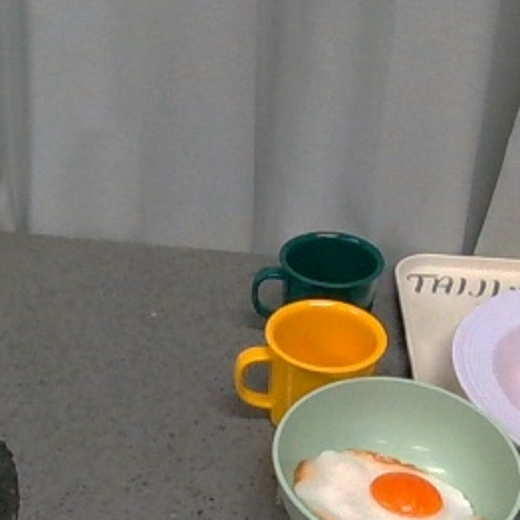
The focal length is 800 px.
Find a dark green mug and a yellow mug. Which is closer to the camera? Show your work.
Dark green mug: pixel (320, 264), depth ≈ 60.3 cm
Yellow mug: pixel (320, 340), depth ≈ 52.3 cm
Compare the depths: 52.3 < 60.3
Closer: yellow mug
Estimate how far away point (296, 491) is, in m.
0.435
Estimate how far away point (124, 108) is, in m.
0.653
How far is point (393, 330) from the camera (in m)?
0.624
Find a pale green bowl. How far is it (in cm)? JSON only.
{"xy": [403, 419], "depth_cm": 47.4}
